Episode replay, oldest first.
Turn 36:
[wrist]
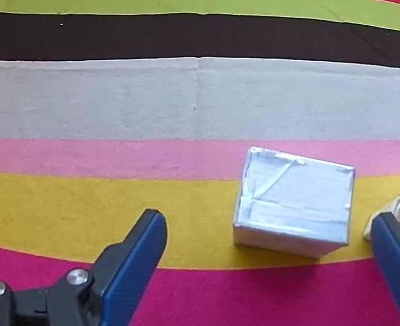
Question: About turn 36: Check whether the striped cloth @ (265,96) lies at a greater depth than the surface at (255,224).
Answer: Yes

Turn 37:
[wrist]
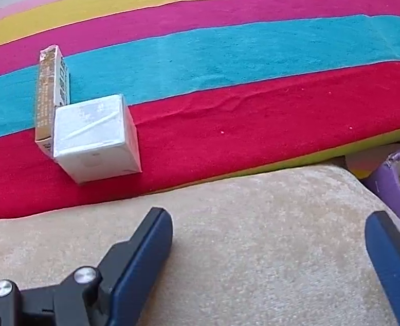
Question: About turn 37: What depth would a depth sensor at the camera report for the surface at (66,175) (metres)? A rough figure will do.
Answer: 0.19 m, roughly.

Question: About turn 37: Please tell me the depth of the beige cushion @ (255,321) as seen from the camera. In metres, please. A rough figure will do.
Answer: I'd estimate 0.10 m.

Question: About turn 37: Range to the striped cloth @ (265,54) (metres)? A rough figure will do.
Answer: Looks like 0.23 m.

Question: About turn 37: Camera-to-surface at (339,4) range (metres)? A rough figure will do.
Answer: Close to 0.26 m.

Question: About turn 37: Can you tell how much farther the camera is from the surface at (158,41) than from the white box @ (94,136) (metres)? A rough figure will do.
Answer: It's 0.08 m farther away.

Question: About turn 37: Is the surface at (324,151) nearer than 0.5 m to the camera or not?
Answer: Yes

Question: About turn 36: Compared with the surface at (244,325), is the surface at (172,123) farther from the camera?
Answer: Yes

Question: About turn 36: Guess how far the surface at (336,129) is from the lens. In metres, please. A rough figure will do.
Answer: Around 0.17 m.

